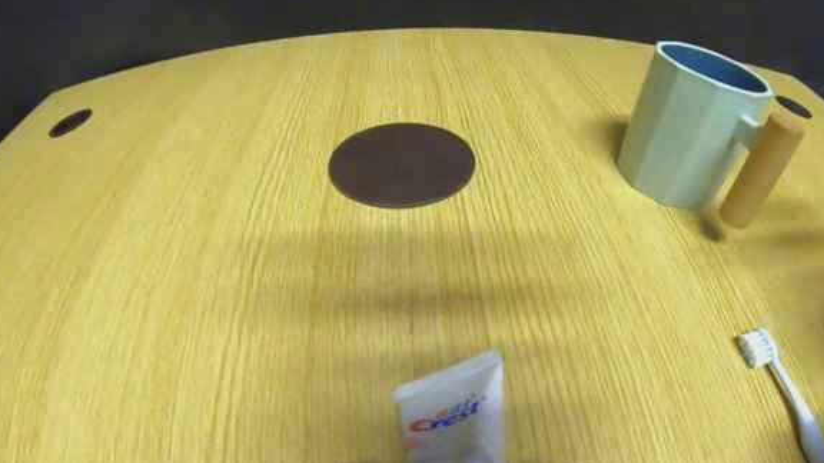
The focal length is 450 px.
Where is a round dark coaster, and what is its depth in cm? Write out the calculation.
Location: (401, 165)
Edges: (328, 166), (475, 166)
Apparent size = 475 − 328 = 147 px
Physical size ≈ 9.7 cm
Distance = focal length × physical size ÷ apparent size = 450 × 9.7 ÷ 147 = 29.7 cm
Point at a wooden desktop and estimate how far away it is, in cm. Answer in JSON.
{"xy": [156, 306], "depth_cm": 20.0}
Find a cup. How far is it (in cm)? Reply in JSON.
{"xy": [693, 123], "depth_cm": 23.3}
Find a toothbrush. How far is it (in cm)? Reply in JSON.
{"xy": [803, 442], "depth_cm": 17.6}
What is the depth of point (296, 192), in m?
0.26
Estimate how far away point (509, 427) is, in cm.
18.2
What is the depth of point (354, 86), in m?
0.36
